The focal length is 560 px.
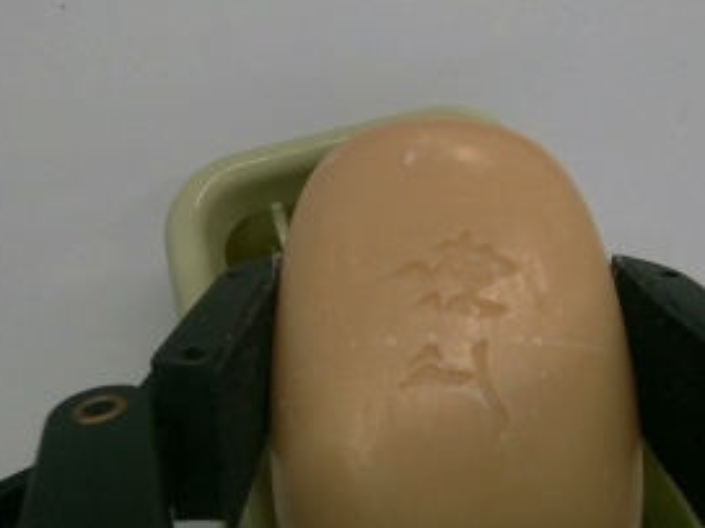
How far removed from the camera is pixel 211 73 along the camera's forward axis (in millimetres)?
185

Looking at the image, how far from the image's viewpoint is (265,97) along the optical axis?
18.0 centimetres

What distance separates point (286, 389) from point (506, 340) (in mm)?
30

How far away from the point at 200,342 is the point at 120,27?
0.542ft

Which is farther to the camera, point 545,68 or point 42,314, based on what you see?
point 545,68

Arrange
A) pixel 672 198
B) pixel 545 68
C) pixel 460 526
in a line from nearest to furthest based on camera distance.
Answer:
1. pixel 460 526
2. pixel 672 198
3. pixel 545 68

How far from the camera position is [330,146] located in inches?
5.18

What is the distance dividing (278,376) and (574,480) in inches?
1.63

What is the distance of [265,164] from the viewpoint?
0.421 ft

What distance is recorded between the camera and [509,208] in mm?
81

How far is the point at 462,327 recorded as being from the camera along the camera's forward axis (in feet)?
0.239

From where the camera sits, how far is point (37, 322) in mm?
147

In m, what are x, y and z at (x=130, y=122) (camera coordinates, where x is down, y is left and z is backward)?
(-0.043, 0.067, -0.176)

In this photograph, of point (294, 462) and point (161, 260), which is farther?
point (161, 260)

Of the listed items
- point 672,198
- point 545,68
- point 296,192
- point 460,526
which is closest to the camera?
point 460,526

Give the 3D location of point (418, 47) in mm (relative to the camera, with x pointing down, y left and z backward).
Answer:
(-73, -23, -189)

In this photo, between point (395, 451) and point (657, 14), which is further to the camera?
point (657, 14)

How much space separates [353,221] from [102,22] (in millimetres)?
162

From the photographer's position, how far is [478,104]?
17.7 cm

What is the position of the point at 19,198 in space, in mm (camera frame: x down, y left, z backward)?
(-19, 94, -164)

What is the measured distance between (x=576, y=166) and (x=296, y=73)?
9.4 centimetres

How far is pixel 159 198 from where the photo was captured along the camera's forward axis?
0.163 m

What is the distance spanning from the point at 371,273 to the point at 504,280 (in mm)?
18
